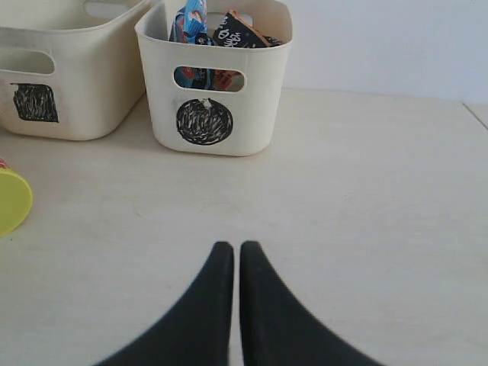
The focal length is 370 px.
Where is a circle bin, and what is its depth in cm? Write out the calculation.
Location: (248, 110)
Edge pixels: (146, 78), (283, 78)
Apparent span = 283 - 146 = 137 px
True span ≈ 15.5 cm
Distance from the camera = focal length * true span / apparent span = 370 * 15.5 / 137 = 41.9 cm
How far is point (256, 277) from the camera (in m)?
0.092
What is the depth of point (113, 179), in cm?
42.7
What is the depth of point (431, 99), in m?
0.654
